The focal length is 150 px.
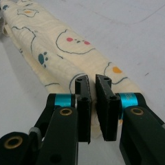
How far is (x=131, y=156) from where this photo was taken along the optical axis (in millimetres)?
66

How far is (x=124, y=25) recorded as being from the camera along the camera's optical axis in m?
0.19

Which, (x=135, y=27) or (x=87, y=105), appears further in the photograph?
(x=135, y=27)

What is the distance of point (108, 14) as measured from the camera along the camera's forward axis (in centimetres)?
21.5

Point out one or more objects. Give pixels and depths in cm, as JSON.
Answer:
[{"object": "cloth", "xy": [58, 48], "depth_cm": 18.5}]

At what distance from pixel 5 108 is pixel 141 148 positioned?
169mm

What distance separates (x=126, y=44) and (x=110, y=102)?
118 millimetres

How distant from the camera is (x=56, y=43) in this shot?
0.623 feet

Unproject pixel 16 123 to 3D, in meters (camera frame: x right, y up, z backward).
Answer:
(-0.072, -0.045, -0.161)

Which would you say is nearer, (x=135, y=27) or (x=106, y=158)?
(x=106, y=158)

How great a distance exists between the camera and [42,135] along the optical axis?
68mm

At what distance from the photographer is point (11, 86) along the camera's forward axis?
0.641ft

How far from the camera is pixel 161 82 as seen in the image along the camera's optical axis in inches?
5.42

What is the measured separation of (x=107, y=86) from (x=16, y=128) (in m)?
0.12

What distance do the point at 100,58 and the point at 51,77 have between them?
60 mm

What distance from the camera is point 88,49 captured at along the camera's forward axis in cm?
17.6

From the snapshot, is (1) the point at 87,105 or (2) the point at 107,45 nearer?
(1) the point at 87,105

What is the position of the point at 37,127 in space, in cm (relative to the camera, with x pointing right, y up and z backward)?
(-2.0, -2.0, -6.7)
